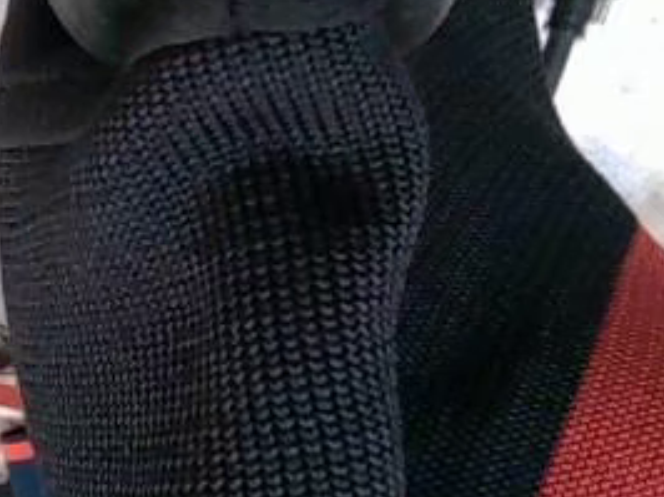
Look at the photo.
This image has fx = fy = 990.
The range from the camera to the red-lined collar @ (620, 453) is 9.7 cm.
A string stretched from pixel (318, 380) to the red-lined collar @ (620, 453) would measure 4.1 cm.
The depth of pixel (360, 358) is 6.9 cm.
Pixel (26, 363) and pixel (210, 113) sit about 3.6 cm from each other.
